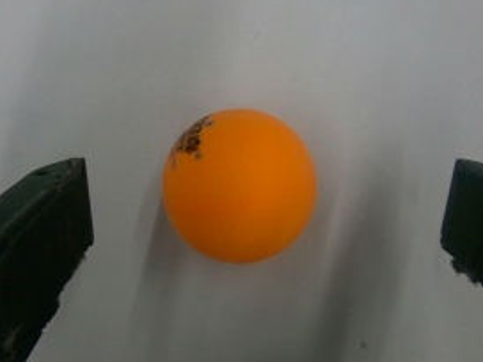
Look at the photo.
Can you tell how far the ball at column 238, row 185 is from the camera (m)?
0.088 m
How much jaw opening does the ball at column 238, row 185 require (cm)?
3.8 cm
